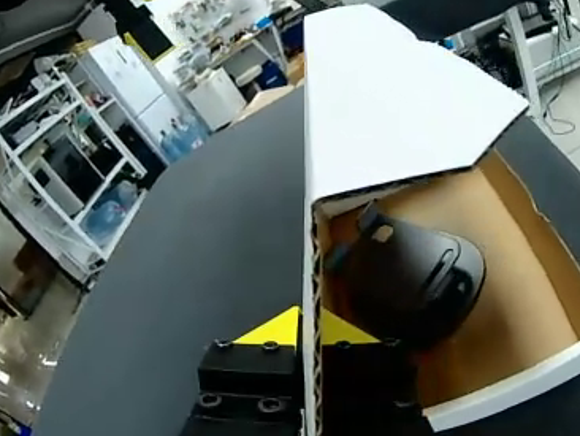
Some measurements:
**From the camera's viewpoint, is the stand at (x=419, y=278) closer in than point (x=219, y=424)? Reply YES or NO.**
NO

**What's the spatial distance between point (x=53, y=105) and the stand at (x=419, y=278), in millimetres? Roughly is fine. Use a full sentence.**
Going straight from point (x=53, y=105) to the stand at (x=419, y=278) covers 3906 mm.

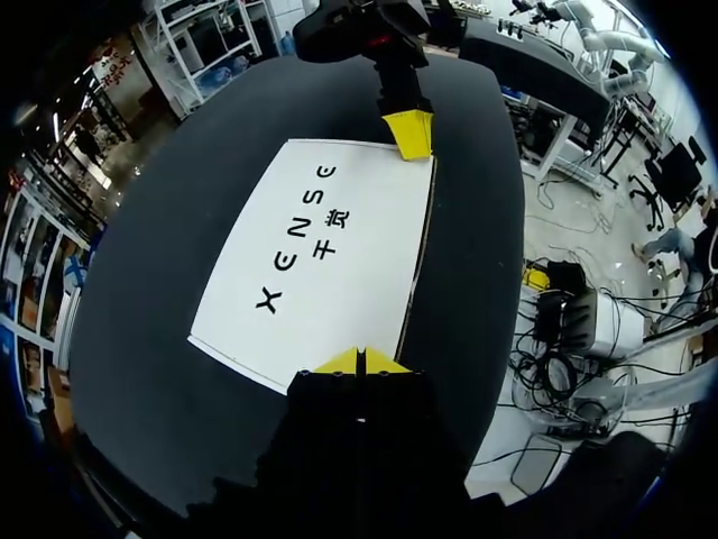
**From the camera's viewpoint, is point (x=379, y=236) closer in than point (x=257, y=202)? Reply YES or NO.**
YES

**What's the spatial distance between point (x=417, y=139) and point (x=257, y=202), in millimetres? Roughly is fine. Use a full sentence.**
Going straight from point (x=417, y=139) to point (x=257, y=202) covers 130 mm.

